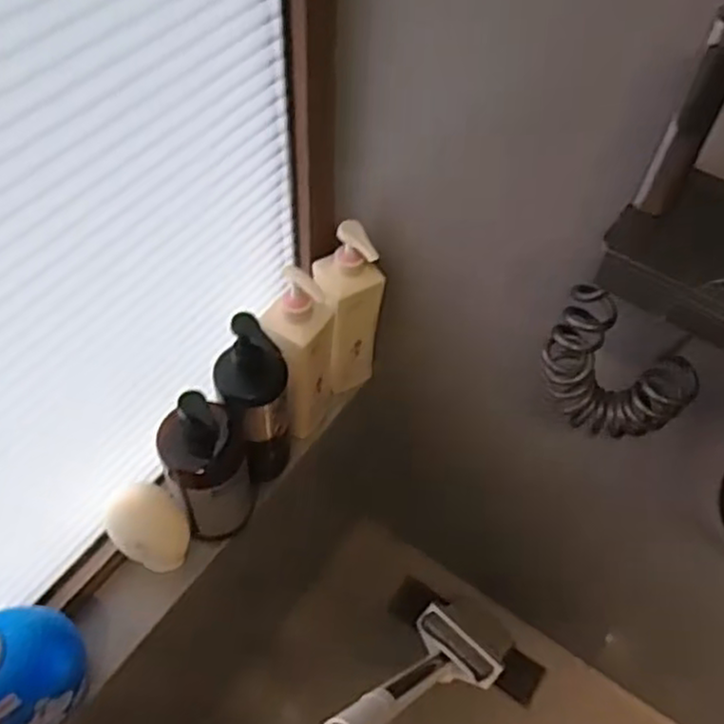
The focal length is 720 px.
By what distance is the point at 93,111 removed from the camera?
51.8cm

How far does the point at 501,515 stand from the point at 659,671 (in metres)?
0.405

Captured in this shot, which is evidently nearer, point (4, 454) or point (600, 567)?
point (4, 454)

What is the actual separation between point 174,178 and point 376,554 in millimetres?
963

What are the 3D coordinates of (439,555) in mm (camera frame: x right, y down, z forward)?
(154, 384, 1432)

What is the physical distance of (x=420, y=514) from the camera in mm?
1404

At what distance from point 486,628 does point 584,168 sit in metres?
0.908

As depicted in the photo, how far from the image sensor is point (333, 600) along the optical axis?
4.541ft

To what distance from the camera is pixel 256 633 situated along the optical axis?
131.8 centimetres

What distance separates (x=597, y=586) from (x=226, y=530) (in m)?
0.819

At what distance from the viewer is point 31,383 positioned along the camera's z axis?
0.612m

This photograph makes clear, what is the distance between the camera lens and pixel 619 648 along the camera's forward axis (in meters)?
1.378

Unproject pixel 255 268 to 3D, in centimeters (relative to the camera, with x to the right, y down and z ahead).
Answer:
(-12.4, -10.8, 83.6)

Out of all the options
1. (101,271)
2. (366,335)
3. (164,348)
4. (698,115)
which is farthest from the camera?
(366,335)

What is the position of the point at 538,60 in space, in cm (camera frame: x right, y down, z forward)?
(19.7, -33.7, 80.6)

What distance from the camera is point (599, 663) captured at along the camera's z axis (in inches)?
54.94

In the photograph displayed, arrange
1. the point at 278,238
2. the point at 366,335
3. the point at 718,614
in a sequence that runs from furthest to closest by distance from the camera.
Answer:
the point at 718,614, the point at 366,335, the point at 278,238

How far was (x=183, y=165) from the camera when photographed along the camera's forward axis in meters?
0.642

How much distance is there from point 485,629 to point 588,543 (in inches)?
10.15

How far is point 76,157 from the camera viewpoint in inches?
20.63

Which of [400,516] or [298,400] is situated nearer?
[298,400]

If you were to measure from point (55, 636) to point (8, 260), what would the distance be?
38.5 cm
